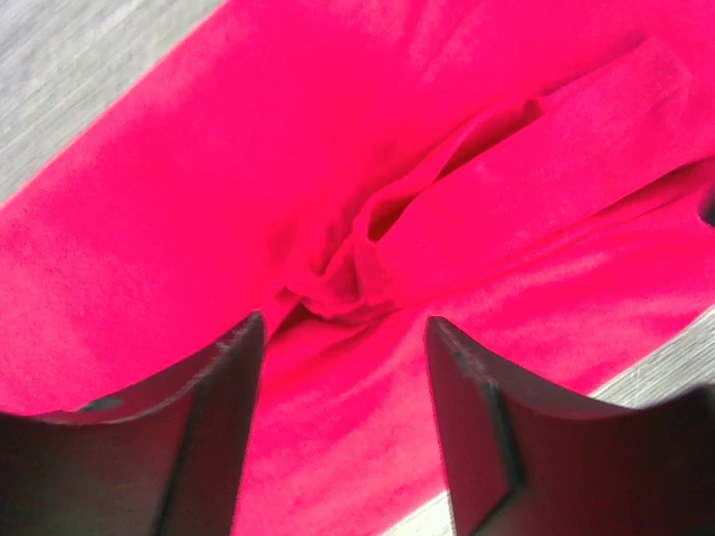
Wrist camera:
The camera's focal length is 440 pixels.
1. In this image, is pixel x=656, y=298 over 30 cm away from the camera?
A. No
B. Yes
A
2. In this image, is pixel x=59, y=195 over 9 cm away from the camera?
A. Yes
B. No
A
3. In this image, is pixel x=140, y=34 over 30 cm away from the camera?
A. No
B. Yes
A
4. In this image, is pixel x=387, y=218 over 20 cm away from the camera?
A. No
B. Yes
A
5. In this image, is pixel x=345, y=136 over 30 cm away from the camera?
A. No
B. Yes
A
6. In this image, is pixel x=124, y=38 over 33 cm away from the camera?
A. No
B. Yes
A
